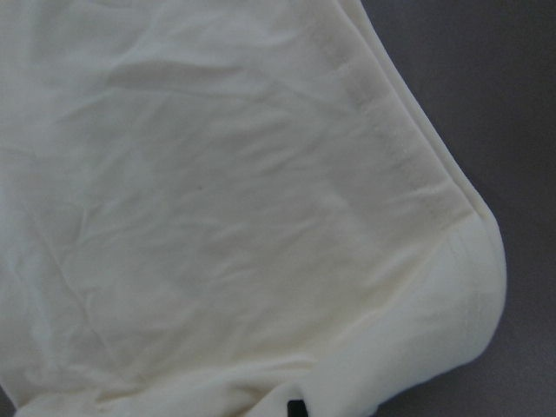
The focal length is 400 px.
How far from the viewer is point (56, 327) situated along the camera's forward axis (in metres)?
0.246

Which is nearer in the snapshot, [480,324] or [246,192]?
[480,324]

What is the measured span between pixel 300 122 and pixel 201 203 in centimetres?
7.3

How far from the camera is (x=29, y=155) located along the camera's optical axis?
24.9cm

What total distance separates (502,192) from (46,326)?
274 millimetres

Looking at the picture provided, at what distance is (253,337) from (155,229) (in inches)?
3.37

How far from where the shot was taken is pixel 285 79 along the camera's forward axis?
8.71 inches

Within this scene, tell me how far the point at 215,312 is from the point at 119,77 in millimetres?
148

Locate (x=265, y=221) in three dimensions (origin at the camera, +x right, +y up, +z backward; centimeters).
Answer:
(-0.8, -0.9, -23.4)

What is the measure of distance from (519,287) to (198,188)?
0.593 ft

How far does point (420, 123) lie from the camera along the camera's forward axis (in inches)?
8.29

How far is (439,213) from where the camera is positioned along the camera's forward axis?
0.216m

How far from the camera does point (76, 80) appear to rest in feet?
0.783

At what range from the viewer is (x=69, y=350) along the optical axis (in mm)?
243

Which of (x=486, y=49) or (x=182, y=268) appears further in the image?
(x=182, y=268)

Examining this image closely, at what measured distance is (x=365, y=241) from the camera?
223 mm

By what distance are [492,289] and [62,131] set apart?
0.841 feet

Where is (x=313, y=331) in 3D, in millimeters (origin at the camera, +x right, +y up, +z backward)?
(19, -70, -225)

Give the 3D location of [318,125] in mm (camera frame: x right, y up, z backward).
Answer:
(21, 45, -220)

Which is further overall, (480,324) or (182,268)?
(182,268)

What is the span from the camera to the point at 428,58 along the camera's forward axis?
0.208 metres
